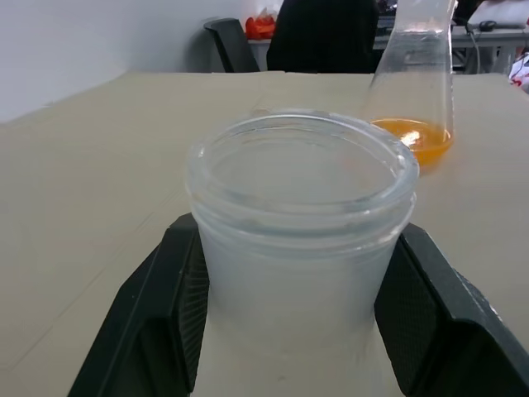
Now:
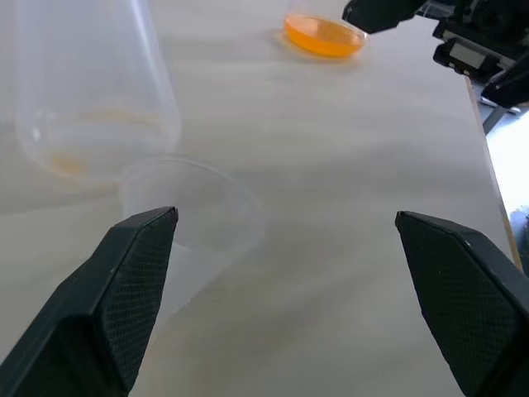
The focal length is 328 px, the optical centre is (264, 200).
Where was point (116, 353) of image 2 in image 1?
on the gripper
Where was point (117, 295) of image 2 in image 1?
on the gripper
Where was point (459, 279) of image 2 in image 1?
on the gripper
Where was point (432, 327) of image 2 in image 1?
on the gripper
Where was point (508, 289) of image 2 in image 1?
on the gripper
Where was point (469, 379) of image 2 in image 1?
on the gripper
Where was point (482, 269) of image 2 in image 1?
on the gripper
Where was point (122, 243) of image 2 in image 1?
on the gripper
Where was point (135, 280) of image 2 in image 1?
on the gripper
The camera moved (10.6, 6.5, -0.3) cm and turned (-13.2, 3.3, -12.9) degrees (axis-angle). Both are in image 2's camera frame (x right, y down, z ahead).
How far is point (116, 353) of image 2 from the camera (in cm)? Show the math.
Same point in image 1: it moves with the camera, so can't triangulate
Depth ≈ 6.1 cm
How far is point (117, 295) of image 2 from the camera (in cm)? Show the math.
Same point in image 1: it moves with the camera, so can't triangulate
Depth ≈ 6.1 cm
